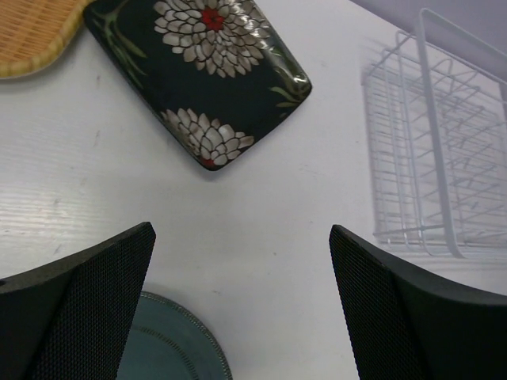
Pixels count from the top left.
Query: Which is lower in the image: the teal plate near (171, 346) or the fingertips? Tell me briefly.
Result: The teal plate near (171, 346) is lower in the image.
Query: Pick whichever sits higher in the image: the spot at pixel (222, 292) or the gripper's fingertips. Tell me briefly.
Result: In the image, the gripper's fingertips appear higher than the spot at pixel (222, 292).
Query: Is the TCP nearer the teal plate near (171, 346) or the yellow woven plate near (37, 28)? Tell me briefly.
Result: The teal plate is nearest.
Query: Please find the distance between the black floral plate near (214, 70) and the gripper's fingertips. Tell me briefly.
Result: Close to 249 millimeters.
